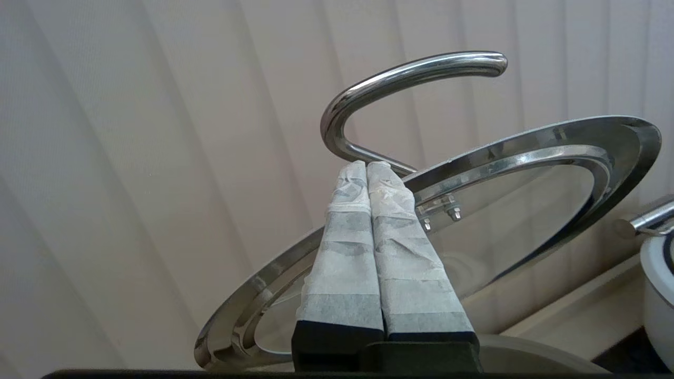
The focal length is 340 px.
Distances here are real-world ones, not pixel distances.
Prompt: Any idea how far the point at (51, 277) is from the point at (260, 123)?
Response: 0.219 meters.

Prompt: Is the separation between the point at (566, 32) and the camera under 0.9 meters? (Y/N)
Response: Y.

Prompt: What's the z-distance of the point at (197, 106) from the camera?
Response: 0.284 meters.

